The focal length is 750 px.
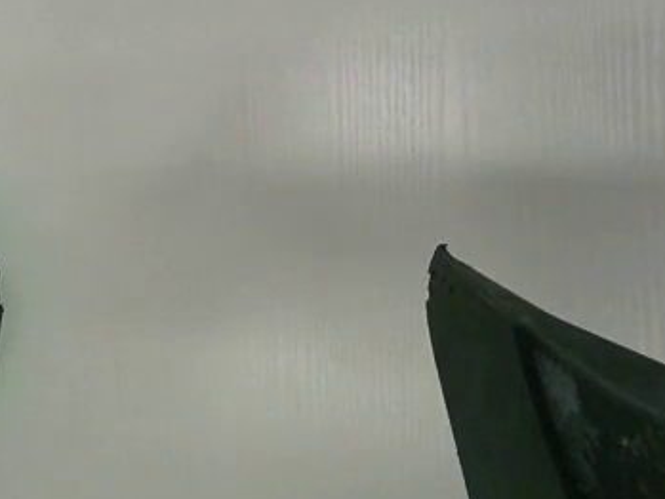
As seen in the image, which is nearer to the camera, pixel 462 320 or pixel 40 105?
pixel 462 320

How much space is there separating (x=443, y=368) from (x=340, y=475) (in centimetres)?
21.0

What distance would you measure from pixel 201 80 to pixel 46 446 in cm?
23.0

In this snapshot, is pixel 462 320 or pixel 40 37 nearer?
pixel 462 320

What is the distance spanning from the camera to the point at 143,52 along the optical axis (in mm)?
343

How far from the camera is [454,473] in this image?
318 millimetres

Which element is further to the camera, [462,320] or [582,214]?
[582,214]

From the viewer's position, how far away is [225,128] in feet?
1.090

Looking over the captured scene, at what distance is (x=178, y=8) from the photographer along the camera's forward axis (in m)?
0.331

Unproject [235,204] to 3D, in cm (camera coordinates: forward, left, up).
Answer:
(33.7, 4.4, 2.0)

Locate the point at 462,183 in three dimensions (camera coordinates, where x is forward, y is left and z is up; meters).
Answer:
(0.294, -0.049, 0.026)

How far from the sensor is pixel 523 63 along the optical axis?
277 mm

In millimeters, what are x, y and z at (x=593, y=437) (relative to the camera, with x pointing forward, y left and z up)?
(87, -28, -20)

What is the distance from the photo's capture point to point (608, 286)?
0.921 ft

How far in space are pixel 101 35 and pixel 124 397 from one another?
0.185 meters

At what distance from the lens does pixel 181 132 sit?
0.342 m

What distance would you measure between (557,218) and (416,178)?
0.054 metres

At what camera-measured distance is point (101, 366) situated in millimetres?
389

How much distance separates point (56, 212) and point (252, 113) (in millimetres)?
132

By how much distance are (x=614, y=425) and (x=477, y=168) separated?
0.710 ft

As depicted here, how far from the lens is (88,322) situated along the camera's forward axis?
15.24 inches

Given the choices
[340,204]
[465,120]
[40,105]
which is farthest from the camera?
[40,105]

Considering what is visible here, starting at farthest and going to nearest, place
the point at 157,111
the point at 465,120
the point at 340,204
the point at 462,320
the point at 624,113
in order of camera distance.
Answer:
the point at 157,111 > the point at 340,204 > the point at 465,120 > the point at 624,113 > the point at 462,320
